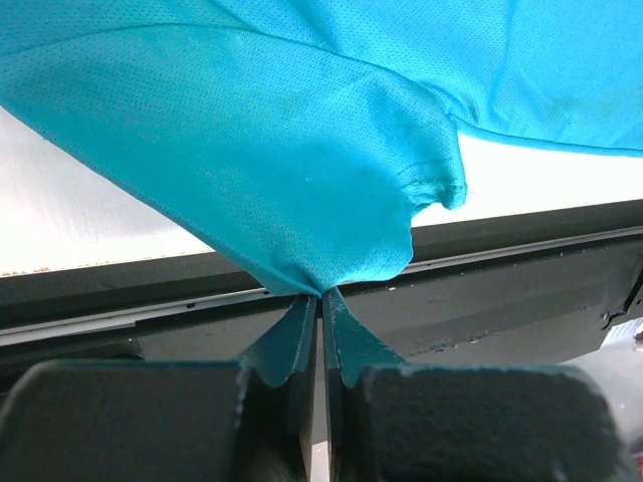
- Of the two, the surface at (467, 143) and the dark rail @ (522, 291), which is closest to the camera?
- the surface at (467, 143)
- Need depth of the surface at (608, 130) from the camera.
- 22.9 cm
- How far is the dark rail @ (522, 291) away from the surface at (373, 72)?
- 21.2 cm
- How far back from the lens is the surface at (373, 72)?
- 15.8 cm
- how far is it the surface at (103, 45) to the surface at (608, 130)
- 26.0 cm
